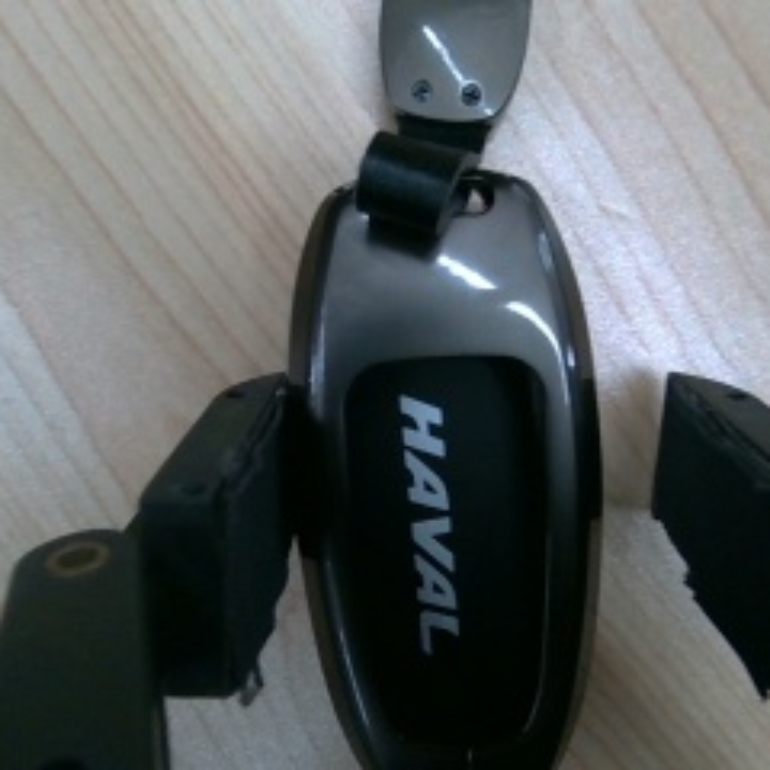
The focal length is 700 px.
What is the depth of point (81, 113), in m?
0.105
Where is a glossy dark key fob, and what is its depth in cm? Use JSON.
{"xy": [447, 466], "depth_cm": 8.0}
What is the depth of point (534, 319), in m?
0.081
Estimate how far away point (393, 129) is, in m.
0.105
